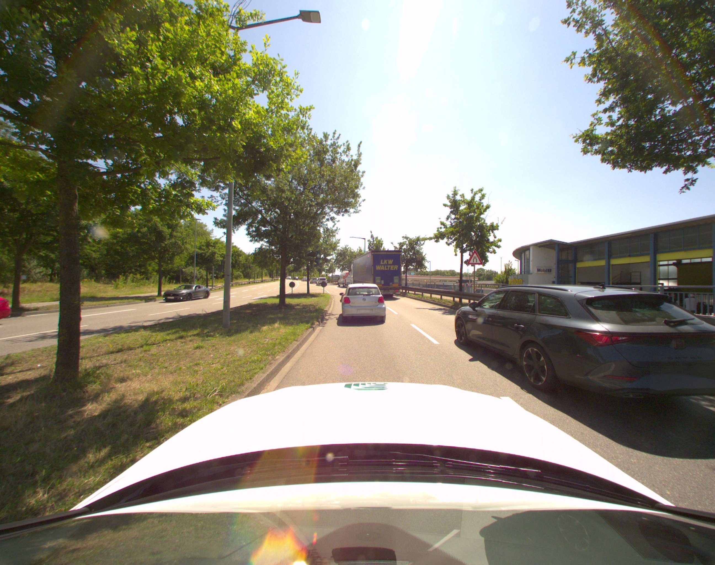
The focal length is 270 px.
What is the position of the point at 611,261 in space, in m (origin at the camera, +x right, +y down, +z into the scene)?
(19.94, -1.57, 21.42)

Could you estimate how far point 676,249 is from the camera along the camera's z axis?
17.3 m

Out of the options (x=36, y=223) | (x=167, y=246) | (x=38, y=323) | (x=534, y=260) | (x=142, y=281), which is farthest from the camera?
(x=142, y=281)

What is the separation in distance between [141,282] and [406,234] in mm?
33247

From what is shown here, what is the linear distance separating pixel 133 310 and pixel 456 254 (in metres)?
20.2

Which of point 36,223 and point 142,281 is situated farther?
point 142,281

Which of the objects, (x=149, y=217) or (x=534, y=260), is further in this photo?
(x=534, y=260)

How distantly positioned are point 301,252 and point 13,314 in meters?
11.7

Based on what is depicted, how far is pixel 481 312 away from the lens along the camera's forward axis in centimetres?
539

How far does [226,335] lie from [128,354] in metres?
2.10

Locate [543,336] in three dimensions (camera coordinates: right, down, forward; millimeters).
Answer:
(2422, 740, 3591)

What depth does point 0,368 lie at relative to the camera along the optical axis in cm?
441

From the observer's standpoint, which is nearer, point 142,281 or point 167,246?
point 167,246

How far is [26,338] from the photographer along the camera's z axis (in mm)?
7709

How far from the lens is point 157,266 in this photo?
25134 mm

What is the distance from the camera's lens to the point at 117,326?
9515 mm

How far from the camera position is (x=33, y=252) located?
1563 centimetres

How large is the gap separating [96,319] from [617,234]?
3249 cm

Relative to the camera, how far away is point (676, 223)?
1661cm

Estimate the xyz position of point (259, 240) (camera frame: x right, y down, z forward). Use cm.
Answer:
(-474, -185, 1235)

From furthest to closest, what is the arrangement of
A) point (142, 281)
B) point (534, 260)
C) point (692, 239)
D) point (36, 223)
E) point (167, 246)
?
point (142, 281) > point (534, 260) > point (167, 246) > point (692, 239) > point (36, 223)

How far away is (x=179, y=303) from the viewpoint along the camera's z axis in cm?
2048

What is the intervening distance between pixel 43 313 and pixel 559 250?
122 ft
